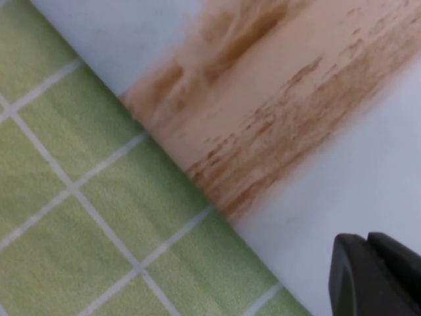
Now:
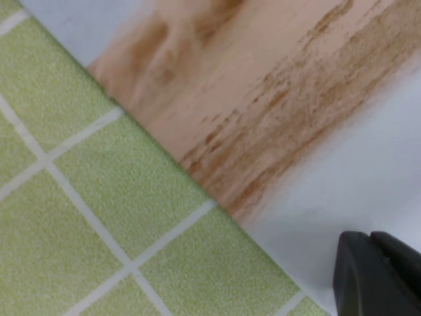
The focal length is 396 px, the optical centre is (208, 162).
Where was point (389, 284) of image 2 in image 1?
on the gripper
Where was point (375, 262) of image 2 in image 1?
on the gripper
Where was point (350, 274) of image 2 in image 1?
on the gripper
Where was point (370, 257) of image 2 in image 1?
on the gripper
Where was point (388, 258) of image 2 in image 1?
on the gripper
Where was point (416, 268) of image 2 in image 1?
on the gripper
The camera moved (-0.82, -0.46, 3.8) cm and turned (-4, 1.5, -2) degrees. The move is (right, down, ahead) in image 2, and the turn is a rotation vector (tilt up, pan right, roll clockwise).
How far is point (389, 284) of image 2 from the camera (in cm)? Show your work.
In image 1: it moves with the camera, so can't triangulate
Estimated depth ≈ 8.2 cm
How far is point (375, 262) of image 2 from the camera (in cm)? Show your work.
In image 1: it moves with the camera, so can't triangulate
Estimated depth ≈ 9.1 cm
